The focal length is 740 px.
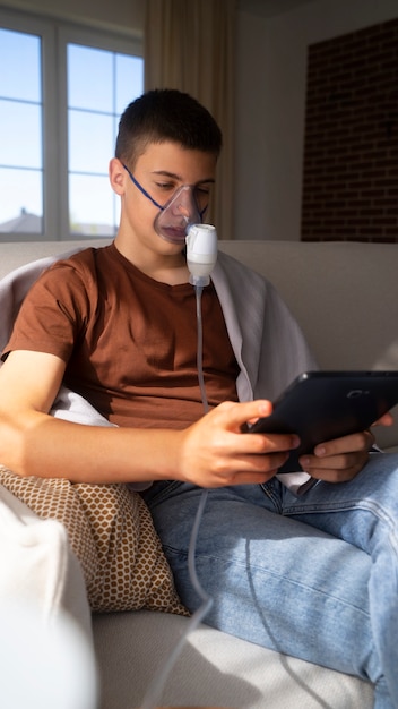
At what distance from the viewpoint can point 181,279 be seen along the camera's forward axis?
140cm

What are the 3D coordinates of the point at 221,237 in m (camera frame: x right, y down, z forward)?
(0.18, -0.95, 6.00)

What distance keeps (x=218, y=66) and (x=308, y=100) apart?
2.51ft

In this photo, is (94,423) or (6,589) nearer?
(6,589)

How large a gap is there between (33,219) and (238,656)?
15.6ft

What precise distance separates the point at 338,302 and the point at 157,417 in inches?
32.2

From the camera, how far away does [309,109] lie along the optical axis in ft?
19.5

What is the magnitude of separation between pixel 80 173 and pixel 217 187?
1093mm

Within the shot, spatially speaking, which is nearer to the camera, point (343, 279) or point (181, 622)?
point (181, 622)

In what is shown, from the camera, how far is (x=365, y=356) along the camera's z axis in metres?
1.96

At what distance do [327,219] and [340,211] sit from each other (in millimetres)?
160

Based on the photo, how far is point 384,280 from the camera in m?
2.02

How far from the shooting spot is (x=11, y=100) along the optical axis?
5.15 m

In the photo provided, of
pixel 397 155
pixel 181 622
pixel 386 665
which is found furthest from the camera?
pixel 397 155

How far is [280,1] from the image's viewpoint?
586cm

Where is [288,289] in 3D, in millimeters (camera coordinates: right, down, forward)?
(222, -160, 1831)

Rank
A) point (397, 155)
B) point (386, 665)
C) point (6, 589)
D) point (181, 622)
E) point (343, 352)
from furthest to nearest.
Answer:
point (397, 155), point (343, 352), point (181, 622), point (386, 665), point (6, 589)

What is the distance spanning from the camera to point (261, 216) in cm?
639

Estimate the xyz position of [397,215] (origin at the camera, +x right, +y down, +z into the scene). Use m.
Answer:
(1.42, -0.99, 5.33)

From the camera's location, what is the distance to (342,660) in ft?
3.05

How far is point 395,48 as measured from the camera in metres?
5.23

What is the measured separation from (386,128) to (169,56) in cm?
168

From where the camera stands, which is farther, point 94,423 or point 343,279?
point 343,279
